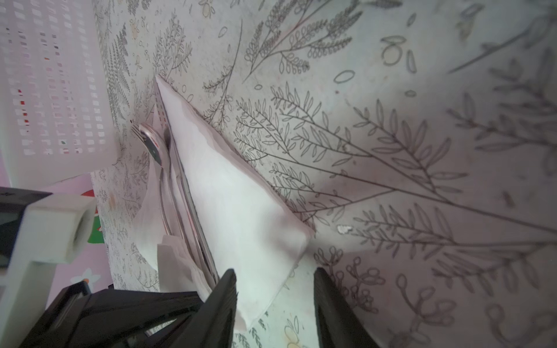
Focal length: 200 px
Query: Along the line the hand is pointing, how far ahead of the fingertips does the white basket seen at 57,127 lie, in m? Round it.
Result: 0.18 metres
Query: How far is the fingertip position from the thin white paper napkin seen at 258,238, in m? Round it.
Result: 0.03 metres
Query: how much sideways and how much vertical for the gripper to target the white basket
Answer in m. Round it.
Result: 0.27 metres left, 0.02 metres up
